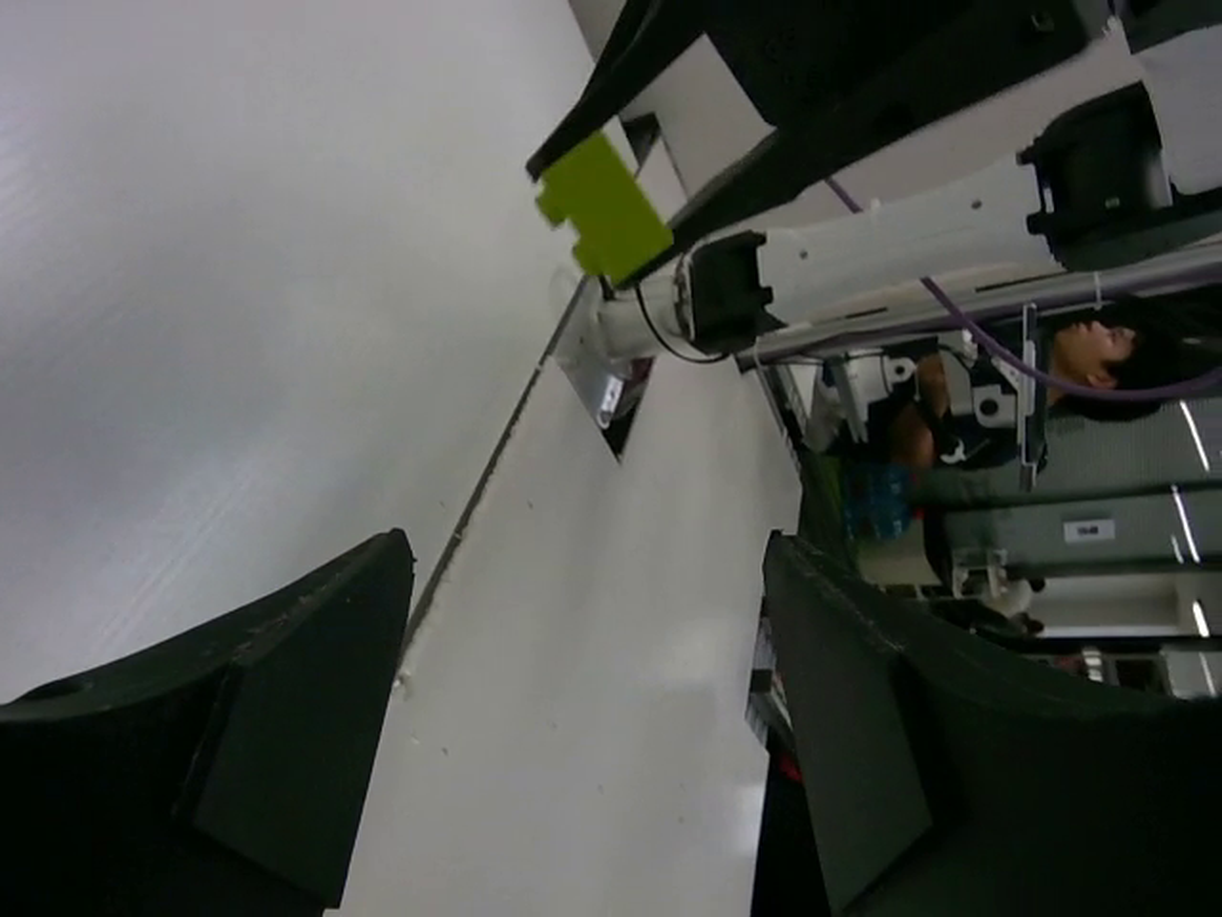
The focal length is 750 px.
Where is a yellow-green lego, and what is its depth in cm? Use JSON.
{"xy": [592, 191], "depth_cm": 18.1}
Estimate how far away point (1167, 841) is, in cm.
4.7
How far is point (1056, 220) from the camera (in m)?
0.464
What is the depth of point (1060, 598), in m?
4.647
